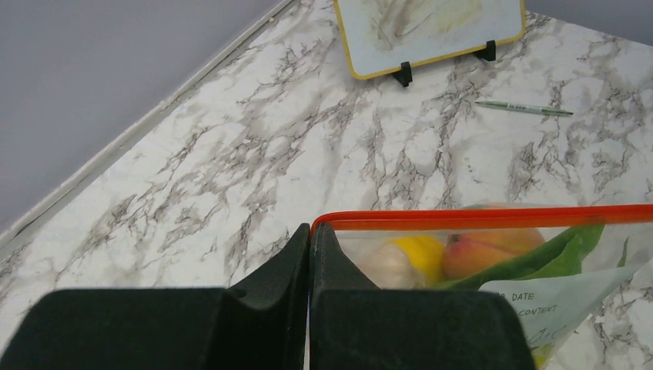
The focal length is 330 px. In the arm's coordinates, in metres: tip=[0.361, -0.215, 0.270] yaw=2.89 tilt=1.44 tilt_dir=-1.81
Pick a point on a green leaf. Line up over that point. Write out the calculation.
Green leaf: pixel (577, 239)
Spot straight below the gripper: (339, 328)
Offset right in the image ≈ 0.144 m
Offset up in the image ≈ 0.009 m
Image right, in the arm's axes = (cos(yaw), sin(yaw)) = (cos(2.89), sin(2.89)) = (-0.969, 0.249)
Image up, in the arm's axes = (-sin(yaw), cos(yaw)) = (-0.249, -0.969)
Move = offset right * image right + offset up * image up = 0.144 * (-0.969, 0.249) + 0.009 * (-0.249, -0.969) = (-0.142, 0.027) m
Goal = tip + move = (0.361, -0.215) + (-0.142, 0.027) = (0.219, -0.188) m
Length of the move = sqrt((-0.142)^2 + 0.027^2) = 0.145 m
Lined up already (within 0.02 m)? 0.145 >= 0.02, so no
